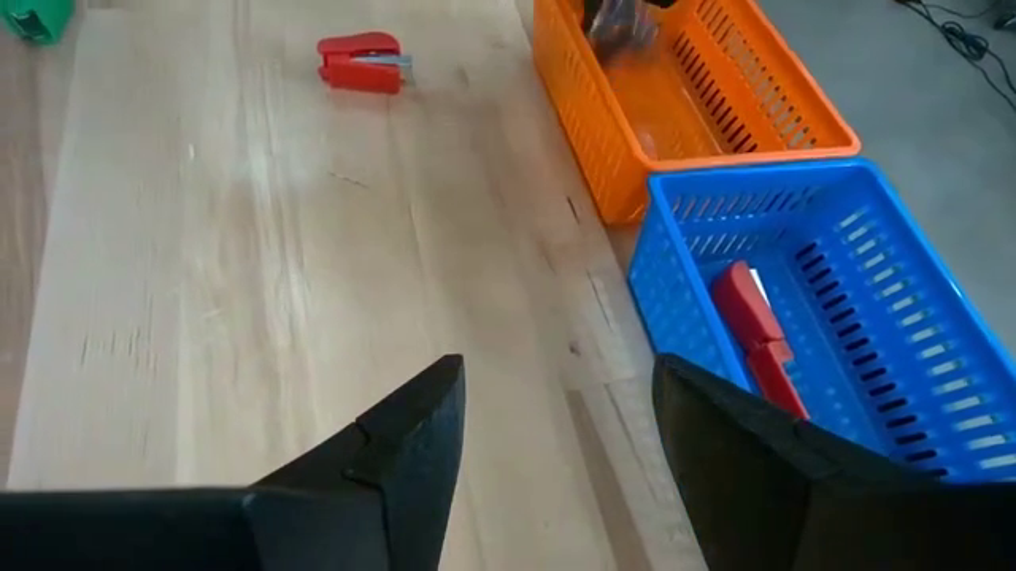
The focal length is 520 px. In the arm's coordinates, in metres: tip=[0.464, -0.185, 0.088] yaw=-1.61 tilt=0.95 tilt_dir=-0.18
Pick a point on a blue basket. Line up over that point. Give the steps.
Blue basket: pixel (905, 375)
Going straight down, the gripper lands at: (501, 472)
Error right in the picture ≈ 0.164 m
Error up in the picture ≈ 0.040 m
Picture right, in the arm's axes = (cos(yaw), sin(yaw)) = (cos(-1.61), sin(-1.61)) = (-0.039, -0.999)
Picture up, in the arm's axes = (-sin(yaw), cos(yaw)) = (0.999, -0.039)
Move = error right × picture right + error up × picture up = 0.164 × (-0.039, -0.999) + 0.040 × (0.999, -0.039) = (0.034, -0.165) m
Goal = tip + move = (0.464, -0.185) + (0.034, -0.165) = (0.498, -0.350) m
Distance to move = √(0.034² + (-0.165)²) = 0.168 m
Already lined up (within 0.02 m)? 0.168 ≥ 0.02, so no
